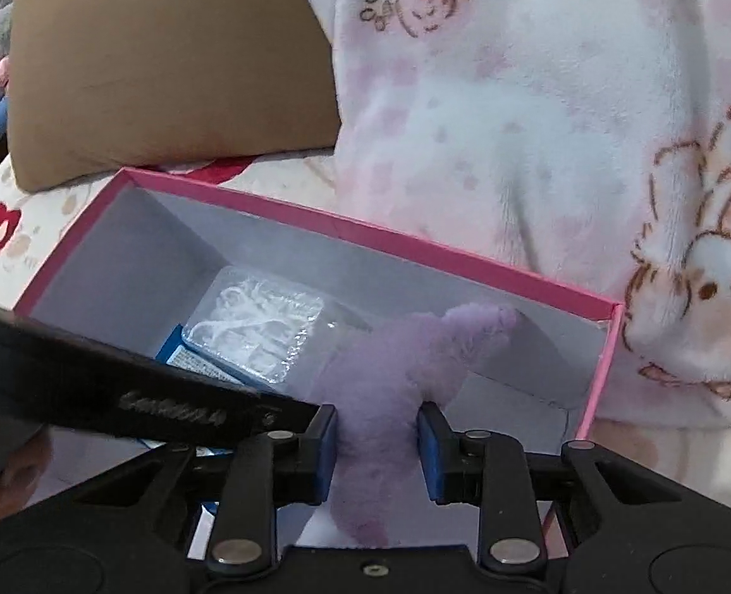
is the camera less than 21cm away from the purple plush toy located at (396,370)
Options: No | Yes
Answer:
Yes
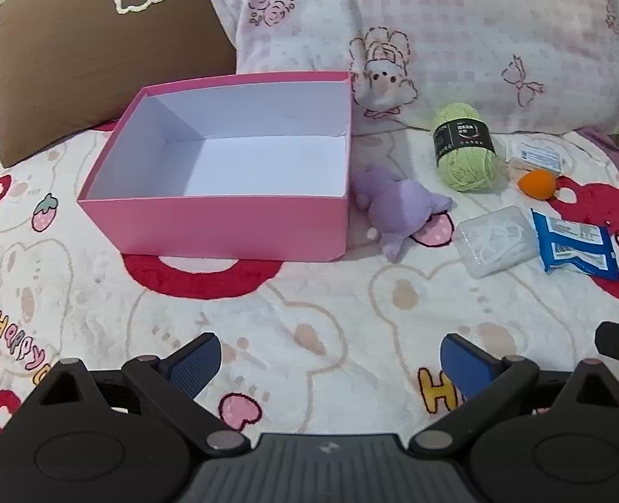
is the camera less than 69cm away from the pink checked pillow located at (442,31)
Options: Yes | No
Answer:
Yes
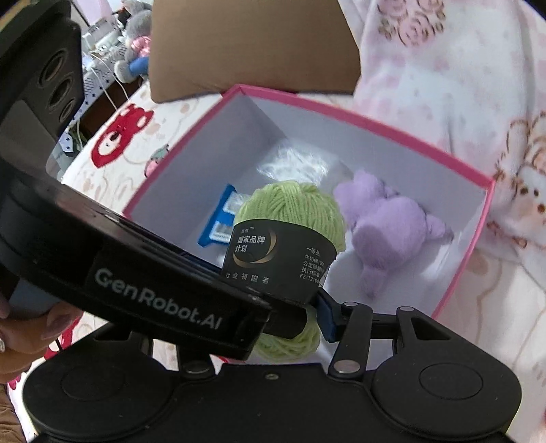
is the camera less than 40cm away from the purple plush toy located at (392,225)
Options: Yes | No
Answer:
Yes
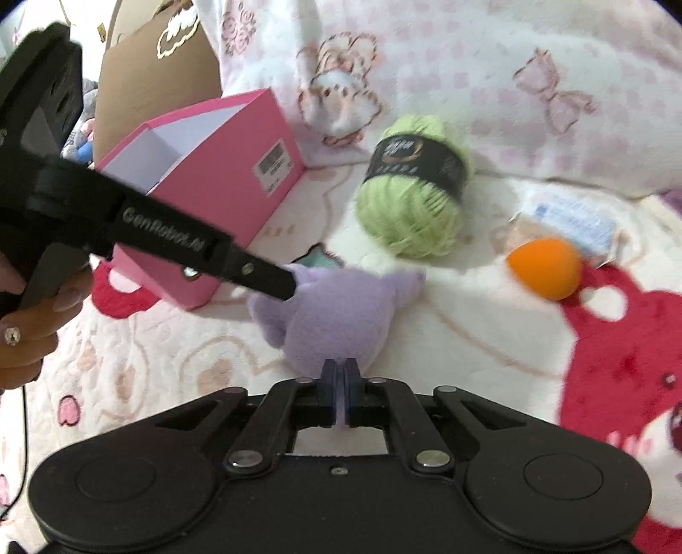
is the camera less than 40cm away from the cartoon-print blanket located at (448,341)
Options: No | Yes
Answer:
Yes
